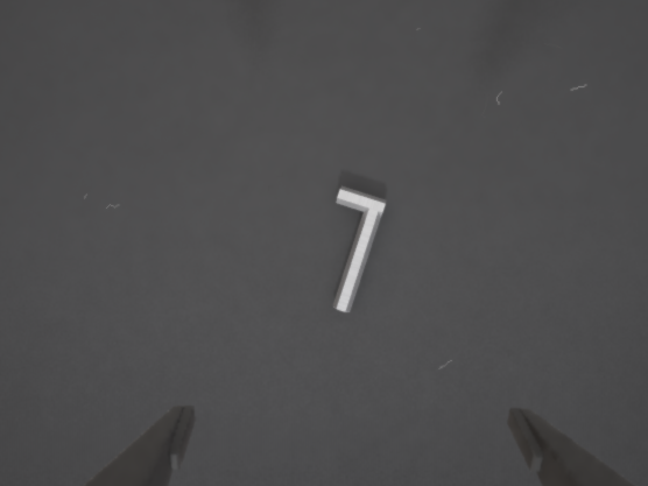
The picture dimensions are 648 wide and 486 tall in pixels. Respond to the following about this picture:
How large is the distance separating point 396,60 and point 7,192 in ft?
0.589

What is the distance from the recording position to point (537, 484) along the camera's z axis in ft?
0.661

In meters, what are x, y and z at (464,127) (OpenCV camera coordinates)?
(0.058, -0.048, 0.206)

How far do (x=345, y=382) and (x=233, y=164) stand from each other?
10.2 cm

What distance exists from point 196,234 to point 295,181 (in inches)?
1.89

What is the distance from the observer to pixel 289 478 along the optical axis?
208 mm

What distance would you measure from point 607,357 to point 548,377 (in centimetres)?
2.4

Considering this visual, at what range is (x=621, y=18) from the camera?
0.666 ft

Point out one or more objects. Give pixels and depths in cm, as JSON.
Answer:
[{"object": "hex key", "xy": [359, 245], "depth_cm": 20.2}]

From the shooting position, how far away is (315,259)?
20.9 cm

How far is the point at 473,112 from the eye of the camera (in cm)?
20.6

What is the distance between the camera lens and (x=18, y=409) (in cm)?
21.7

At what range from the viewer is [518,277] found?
0.668 ft

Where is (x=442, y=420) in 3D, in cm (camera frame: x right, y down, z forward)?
(4.7, 7.0, 20.4)

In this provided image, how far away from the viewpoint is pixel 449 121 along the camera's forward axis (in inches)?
8.14
